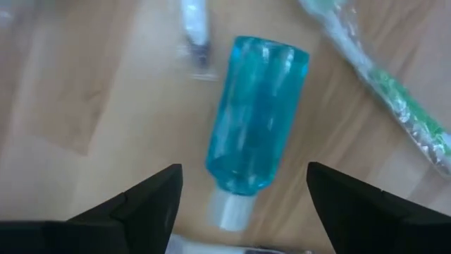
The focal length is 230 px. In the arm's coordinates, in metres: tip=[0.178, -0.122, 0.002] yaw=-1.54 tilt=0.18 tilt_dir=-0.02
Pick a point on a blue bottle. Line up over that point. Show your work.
Blue bottle: at (257, 116)
Spot straight below the gripper: (248, 169)
Offset right in the picture ≈ 0.004 m
Offset up in the picture ≈ 0.026 m
Picture right, in the arm's axes = (cos(yaw), sin(yaw)) = (cos(-1.54), sin(-1.54)) = (0.031, -1.000)
Picture up, in the arm's axes = (-sin(yaw), cos(yaw)) = (1.000, 0.031)
Move = offset right × picture right + offset up × picture up = 0.004 × (0.031, -1.000) + 0.026 × (1.000, 0.031) = (0.026, -0.003) m
Goal = tip + move = (0.178, -0.122) + (0.026, -0.003) = (0.204, -0.125) m
Distance to move = √(0.026² + (-0.003)²) = 0.026 m
Lined up to begin with (within 0.02 m)? 0.026 ≥ 0.02, so no
